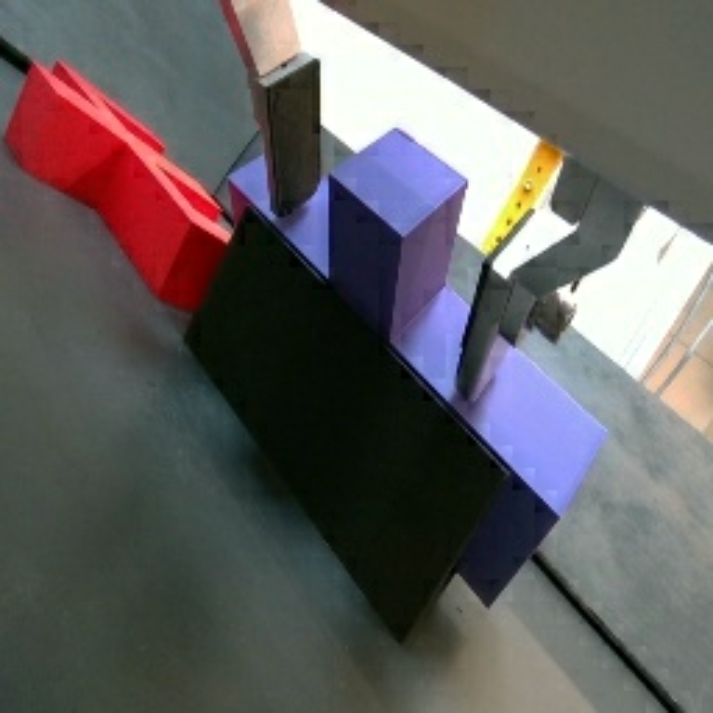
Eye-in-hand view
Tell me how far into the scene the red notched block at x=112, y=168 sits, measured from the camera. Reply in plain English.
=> The camera is separated from the red notched block at x=112, y=168 by 213 mm.
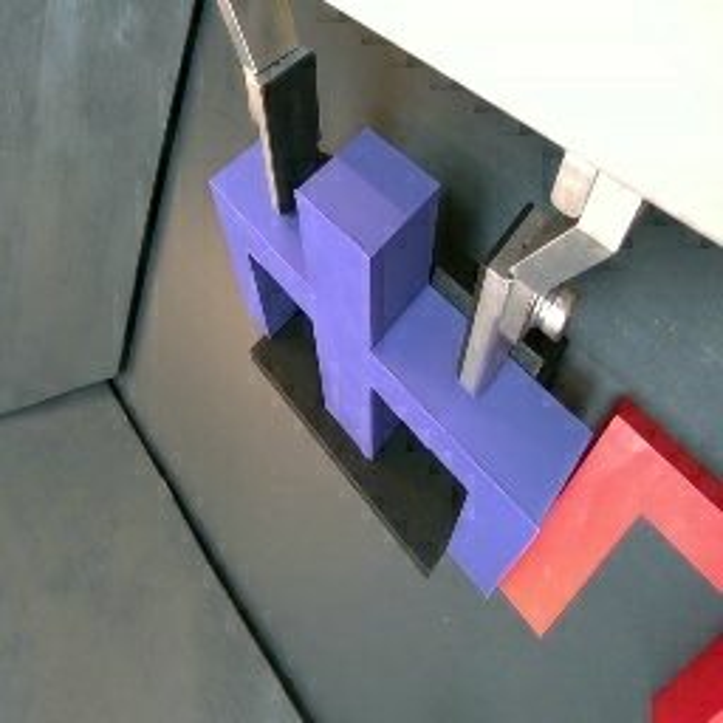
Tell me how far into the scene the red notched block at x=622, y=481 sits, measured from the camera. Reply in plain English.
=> The camera is separated from the red notched block at x=622, y=481 by 144 mm.
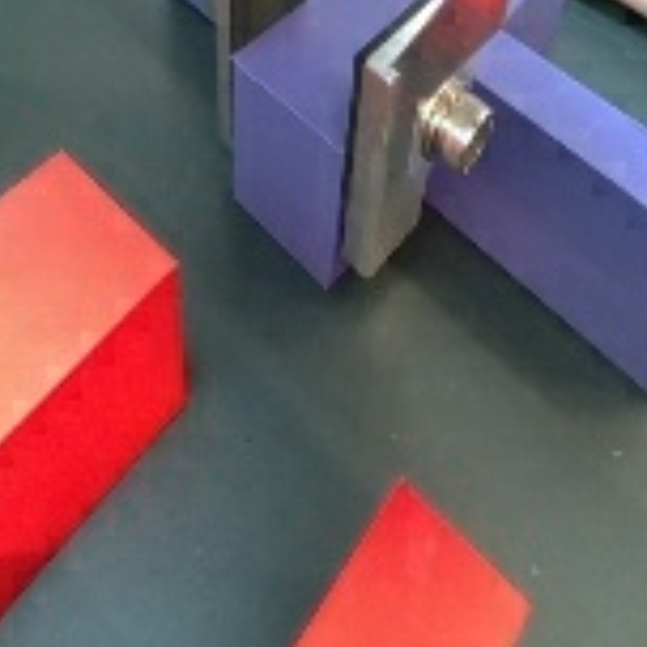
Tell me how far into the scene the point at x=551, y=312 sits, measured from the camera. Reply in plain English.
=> The camera is separated from the point at x=551, y=312 by 151 mm.
